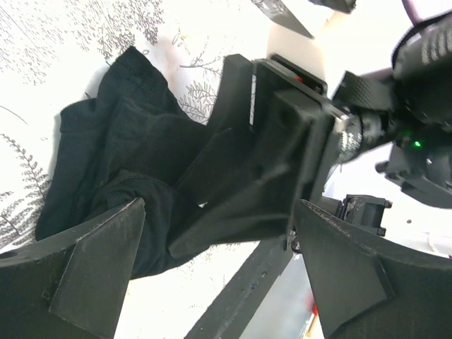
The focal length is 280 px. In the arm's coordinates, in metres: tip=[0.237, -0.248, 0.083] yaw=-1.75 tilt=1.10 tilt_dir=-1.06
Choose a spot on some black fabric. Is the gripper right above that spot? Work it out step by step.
Black fabric: at (129, 143)
Where the gripper would land: (134, 183)
Gap right in the picture ≈ -0.020 m
Gap up in the picture ≈ 0.032 m
Picture right, in the arm's axes = (cos(yaw), sin(yaw)) = (cos(-1.75), sin(-1.75)) = (-0.178, -0.984)
Picture up, in the arm's axes = (-sin(yaw), cos(yaw)) = (0.984, -0.178)
Move = gap right · picture right + gap up · picture up = -0.020 · (-0.178, -0.984) + 0.032 · (0.984, -0.178) = (0.035, 0.014) m
Goal = tip + move = (0.237, -0.248) + (0.035, 0.014) = (0.272, -0.234) m
Length of the move = √(0.035² + 0.014²) = 0.038 m
Lined up (within 0.02 m)? 0.038 ≥ 0.02, so no
